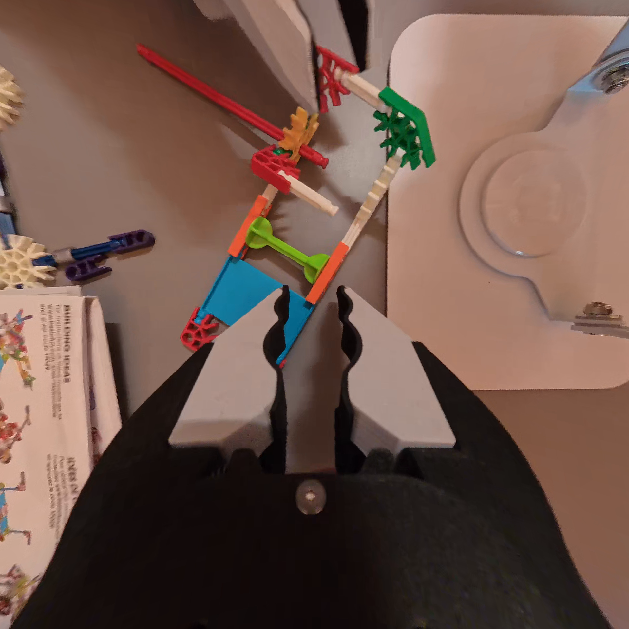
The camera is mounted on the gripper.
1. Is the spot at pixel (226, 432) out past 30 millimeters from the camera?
yes
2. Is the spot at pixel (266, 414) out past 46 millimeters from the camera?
yes
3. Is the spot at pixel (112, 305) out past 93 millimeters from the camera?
yes
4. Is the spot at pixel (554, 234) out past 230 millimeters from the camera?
no
